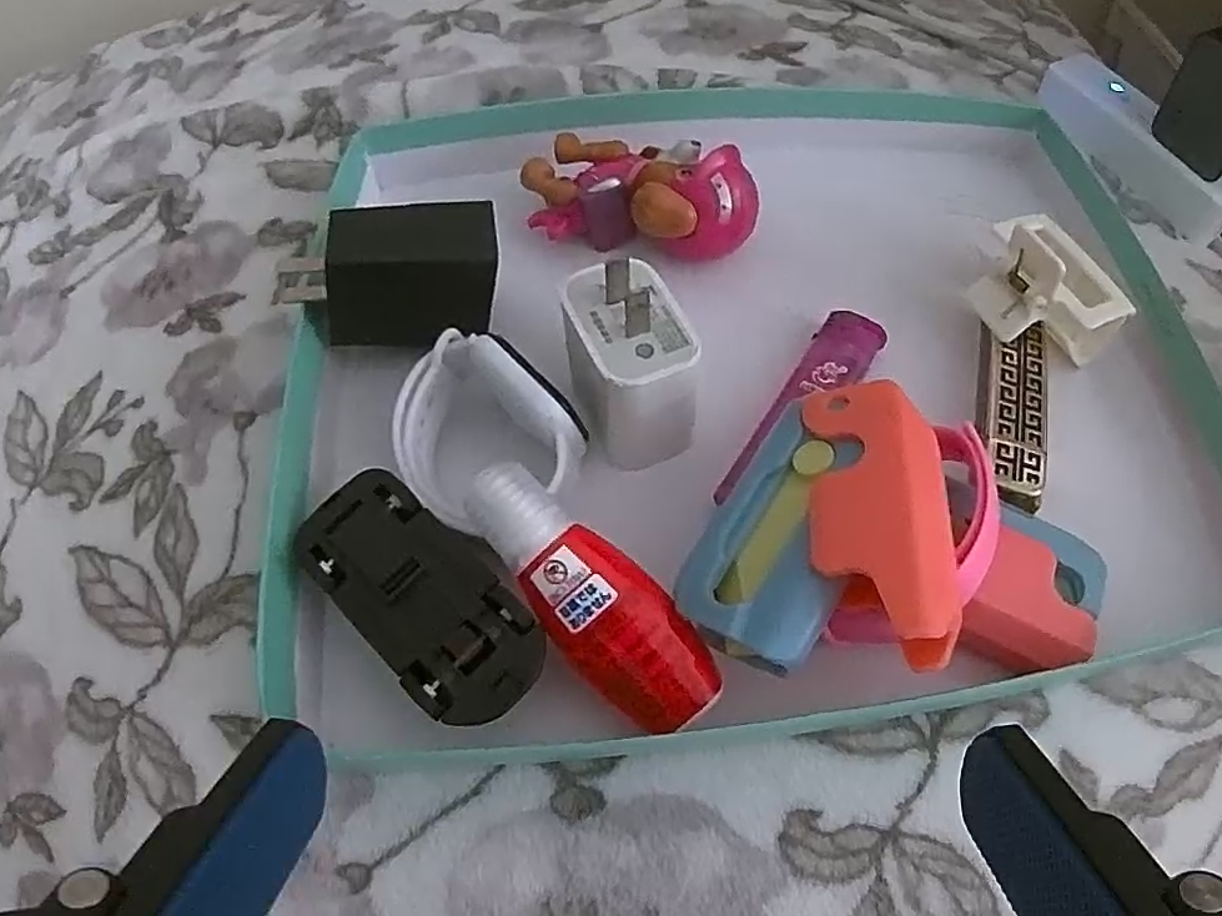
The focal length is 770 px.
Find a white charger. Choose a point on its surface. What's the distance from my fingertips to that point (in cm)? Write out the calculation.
Where the fingertips would meet: pixel (643, 713), depth ≈ 12.9 cm
White charger: pixel (630, 368), depth ≈ 18.6 cm
Forward = object depth − fingertip depth = 18.6 − 12.9 = 5.7 cm
Right of the fingertips ≈ -0.3 cm
Down from the fingertips ≈ -6.9 cm
Distance = √(forward² + right² + down²) = √(5.7² + (-0.3)² + (-6.9)²) = 9.0 cm
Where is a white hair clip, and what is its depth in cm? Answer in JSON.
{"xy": [1049, 282], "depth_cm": 20.6}
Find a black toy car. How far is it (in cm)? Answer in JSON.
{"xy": [423, 597], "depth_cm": 17.8}
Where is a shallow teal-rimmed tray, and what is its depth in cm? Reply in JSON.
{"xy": [325, 398], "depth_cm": 22.4}
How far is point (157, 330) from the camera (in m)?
0.258
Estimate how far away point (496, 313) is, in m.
0.249
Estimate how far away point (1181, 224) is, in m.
0.279
